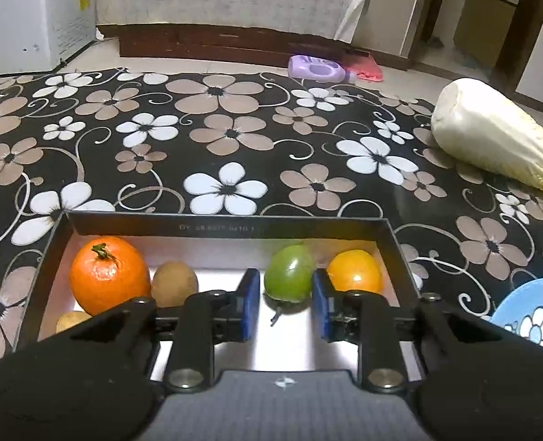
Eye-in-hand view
measured distance the point at 144,13 to the point at 147,104 (cm): 144
measured distance the point at 226,170 to the point at 164,64 (cm): 150
measured distance the point at 87,51 to the point at 487,94 (cm): 201
farthest of the point at 164,64 and the point at 147,104: point at 164,64
camera-to-point at 321,170 distance (cm): 27
